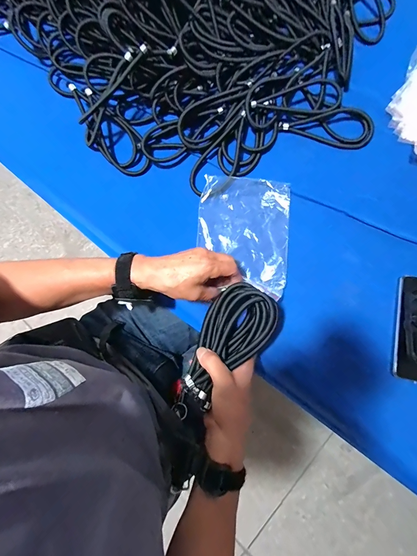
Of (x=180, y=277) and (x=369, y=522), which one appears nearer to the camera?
(x=180, y=277)

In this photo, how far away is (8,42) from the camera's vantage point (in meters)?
0.561

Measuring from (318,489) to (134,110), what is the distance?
4.459ft

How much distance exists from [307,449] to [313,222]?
96.5 cm

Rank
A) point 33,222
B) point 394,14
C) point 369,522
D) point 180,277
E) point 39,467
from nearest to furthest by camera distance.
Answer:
point 39,467 < point 180,277 < point 394,14 < point 369,522 < point 33,222

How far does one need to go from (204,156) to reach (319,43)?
320 millimetres

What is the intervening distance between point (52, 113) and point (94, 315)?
0.551 m

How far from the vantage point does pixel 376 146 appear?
47.6cm

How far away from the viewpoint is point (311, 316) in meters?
0.464

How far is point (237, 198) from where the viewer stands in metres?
0.463

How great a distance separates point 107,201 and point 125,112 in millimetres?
375

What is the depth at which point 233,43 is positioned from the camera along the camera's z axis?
1.511 feet

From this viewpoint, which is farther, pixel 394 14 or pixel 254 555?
pixel 254 555

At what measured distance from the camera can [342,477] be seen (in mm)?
1013

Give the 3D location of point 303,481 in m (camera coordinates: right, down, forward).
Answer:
(0.368, 0.787, 1.019)

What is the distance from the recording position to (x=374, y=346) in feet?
1.364

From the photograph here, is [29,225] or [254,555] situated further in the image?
[29,225]

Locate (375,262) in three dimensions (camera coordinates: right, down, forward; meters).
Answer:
(0.286, -0.026, 0.450)

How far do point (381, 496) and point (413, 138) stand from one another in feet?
3.973

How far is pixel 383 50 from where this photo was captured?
0.681m

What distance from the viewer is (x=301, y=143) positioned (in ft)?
1.598

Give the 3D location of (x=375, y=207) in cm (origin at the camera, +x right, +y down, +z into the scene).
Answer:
(29.8, -12.5, 46.8)

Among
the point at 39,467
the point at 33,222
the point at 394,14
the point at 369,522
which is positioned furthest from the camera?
the point at 33,222
